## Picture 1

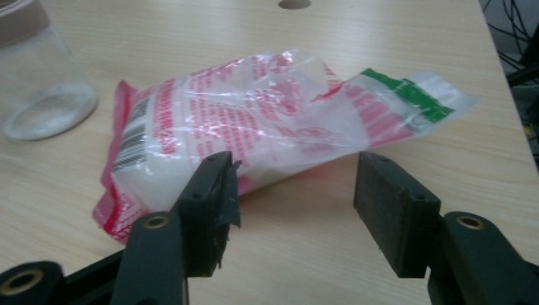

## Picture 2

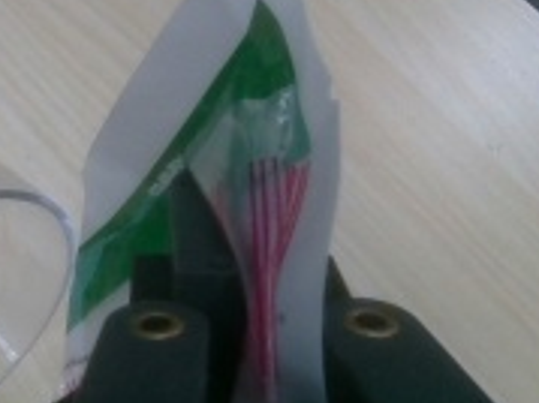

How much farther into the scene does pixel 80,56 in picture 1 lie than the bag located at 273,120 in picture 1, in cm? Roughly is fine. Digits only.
17
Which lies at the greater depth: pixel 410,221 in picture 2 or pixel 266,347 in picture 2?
pixel 410,221 in picture 2
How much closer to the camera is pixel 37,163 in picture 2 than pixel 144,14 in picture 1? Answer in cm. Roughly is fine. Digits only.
14
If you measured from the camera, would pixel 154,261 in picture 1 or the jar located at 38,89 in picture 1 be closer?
pixel 154,261 in picture 1
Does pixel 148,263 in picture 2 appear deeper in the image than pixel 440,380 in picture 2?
yes
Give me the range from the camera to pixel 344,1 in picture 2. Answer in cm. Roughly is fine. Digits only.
39
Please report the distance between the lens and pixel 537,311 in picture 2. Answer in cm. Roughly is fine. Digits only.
34
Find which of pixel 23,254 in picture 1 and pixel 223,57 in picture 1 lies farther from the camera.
pixel 223,57 in picture 1
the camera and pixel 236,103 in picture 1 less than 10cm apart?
no
